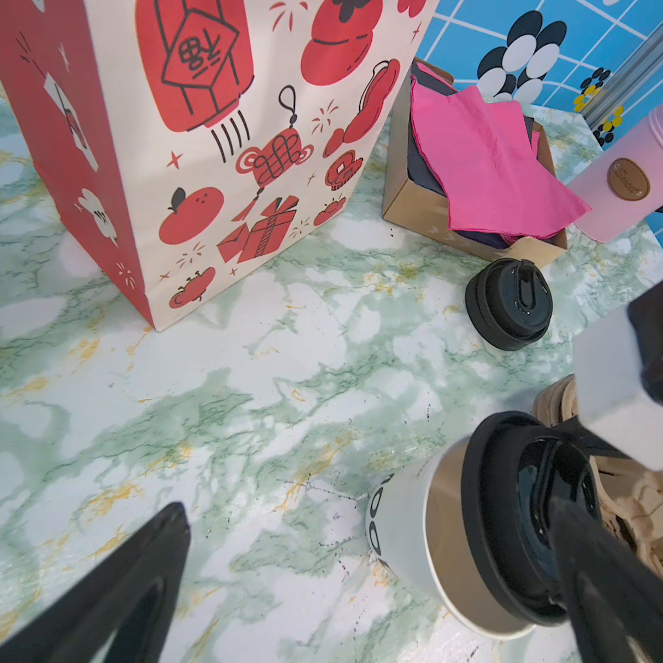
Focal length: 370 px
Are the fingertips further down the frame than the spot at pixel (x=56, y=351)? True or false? True
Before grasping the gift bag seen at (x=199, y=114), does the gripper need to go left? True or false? True
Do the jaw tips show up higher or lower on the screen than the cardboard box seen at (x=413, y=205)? Lower
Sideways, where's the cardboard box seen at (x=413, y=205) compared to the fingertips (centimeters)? 5.1 cm to the right
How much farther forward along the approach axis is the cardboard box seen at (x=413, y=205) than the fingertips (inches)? 12.6 in
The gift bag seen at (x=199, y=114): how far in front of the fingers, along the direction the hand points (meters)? 0.110 m
